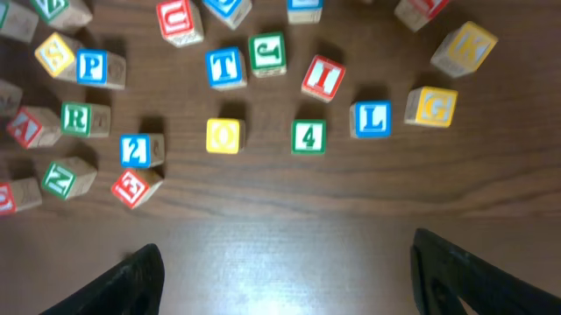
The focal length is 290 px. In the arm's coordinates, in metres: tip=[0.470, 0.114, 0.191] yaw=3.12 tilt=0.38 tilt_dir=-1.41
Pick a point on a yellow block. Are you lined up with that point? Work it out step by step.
Yellow block: pixel (223, 127)
Where the gripper would land: (292, 180)
Offset right in the picture ≈ -0.062 m
Offset up in the picture ≈ 0.053 m
Picture right, in the arm's axes = (cos(yaw), sin(yaw)) = (cos(3.12), sin(3.12)) = (-1.000, 0.022)
Picture up, in the arm's axes = (-sin(yaw), cos(yaw)) = (-0.022, -1.000)
Move = offset right × picture right + offset up × picture up = -0.062 × (-1.000, 0.022) + 0.053 × (-0.022, -1.000) = (0.061, -0.054) m
Target = tip + move = (0.470, 0.114) + (0.061, -0.054) = (0.531, 0.060) m
Length of the move = √(0.061² + (-0.054)²) = 0.081 m
Lined up (within 0.02 m)? 0.081 ≥ 0.02, so no
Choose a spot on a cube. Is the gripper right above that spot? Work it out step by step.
Cube: pixel (468, 44)
Where the gripper would land: (292, 180)
Offset right in the picture ≈ 0.148 m
Offset up in the picture ≈ 0.123 m
Picture right, in the arm's axes = (cos(yaw), sin(yaw)) = (cos(3.12), sin(3.12)) = (-1.000, 0.022)
Picture up, in the arm's axes = (-sin(yaw), cos(yaw)) = (-0.022, -1.000)
Move = offset right × picture right + offset up × picture up = 0.148 × (-1.000, 0.022) + 0.123 × (-0.022, -1.000) = (-0.151, -0.120) m
Target = tip + move = (0.470, 0.114) + (-0.151, -0.120) = (0.319, -0.006) m
Length of the move = √((-0.151)² + (-0.120)²) = 0.193 m
Lined up (within 0.02 m)? 0.193 ≥ 0.02, so no
